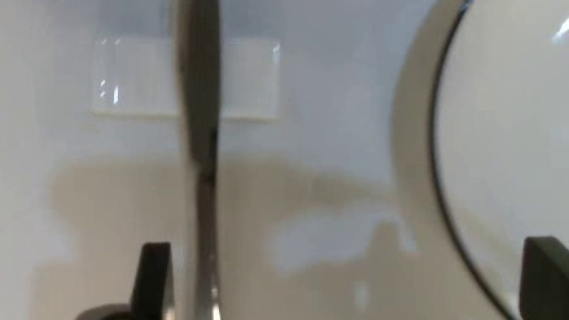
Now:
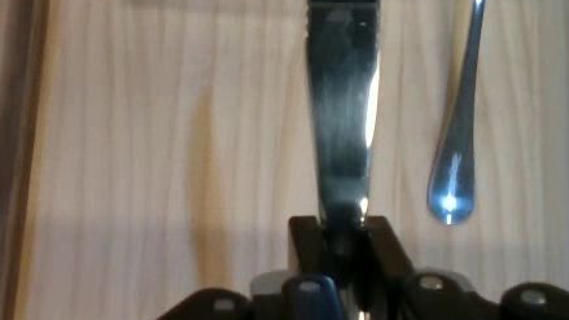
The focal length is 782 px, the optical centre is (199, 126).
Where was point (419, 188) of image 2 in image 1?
out of view
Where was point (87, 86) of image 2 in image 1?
out of view
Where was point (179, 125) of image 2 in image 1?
out of view
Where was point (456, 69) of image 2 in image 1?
out of view
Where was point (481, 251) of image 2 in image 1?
out of view
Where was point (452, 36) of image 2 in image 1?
out of view
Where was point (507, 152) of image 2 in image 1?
out of view
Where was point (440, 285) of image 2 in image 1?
on the gripper
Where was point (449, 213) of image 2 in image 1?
out of view
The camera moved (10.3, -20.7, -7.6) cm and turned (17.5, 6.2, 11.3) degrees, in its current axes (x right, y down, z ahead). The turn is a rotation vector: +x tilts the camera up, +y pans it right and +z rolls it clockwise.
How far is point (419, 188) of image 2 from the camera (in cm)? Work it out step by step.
Match in image 1: out of view, so can't triangulate
Estimated depth ~ 38.1 cm
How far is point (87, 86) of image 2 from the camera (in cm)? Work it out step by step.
Match in image 1: out of view, so can't triangulate
Estimated depth ~ 40.4 cm
